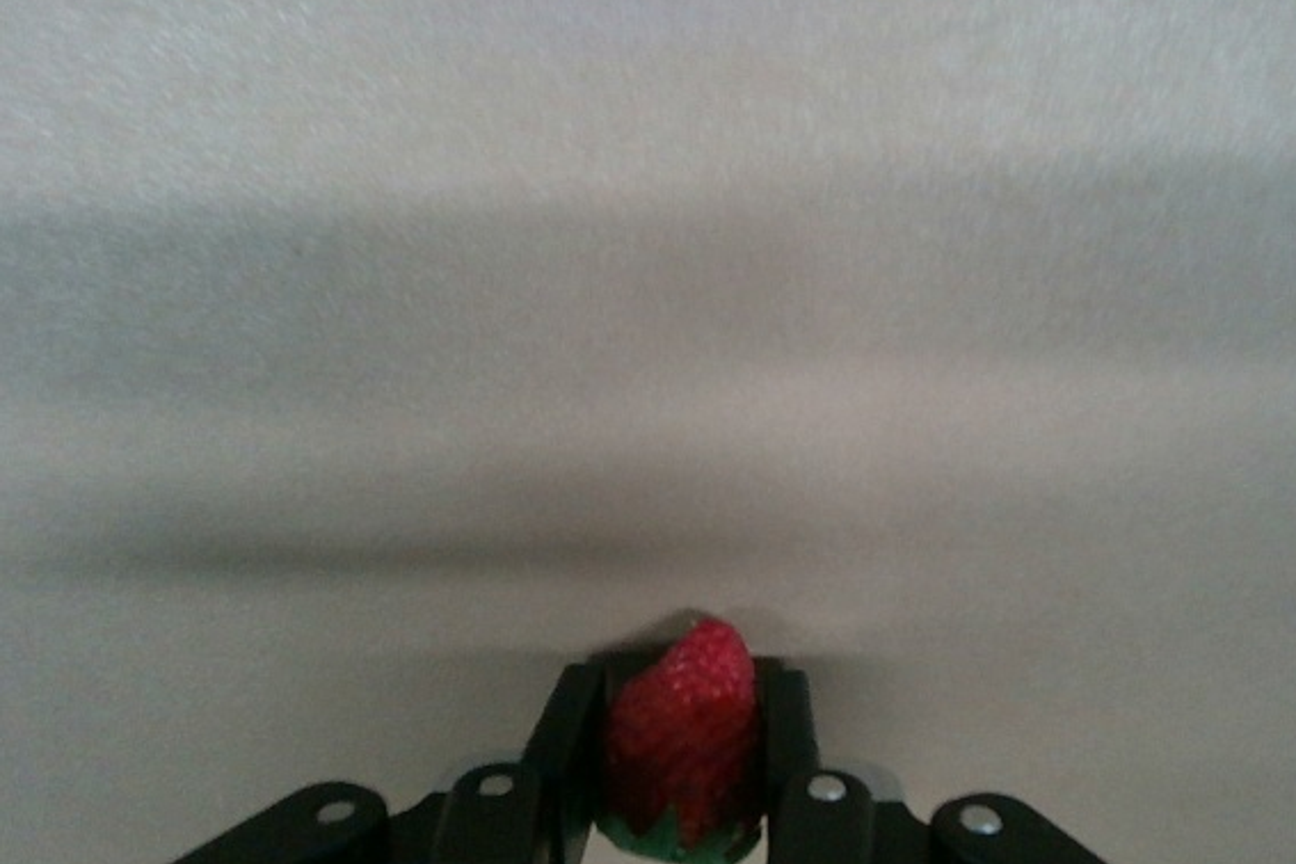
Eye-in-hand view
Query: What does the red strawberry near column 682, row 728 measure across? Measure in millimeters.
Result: 25mm
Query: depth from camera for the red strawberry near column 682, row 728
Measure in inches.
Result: 5.4in
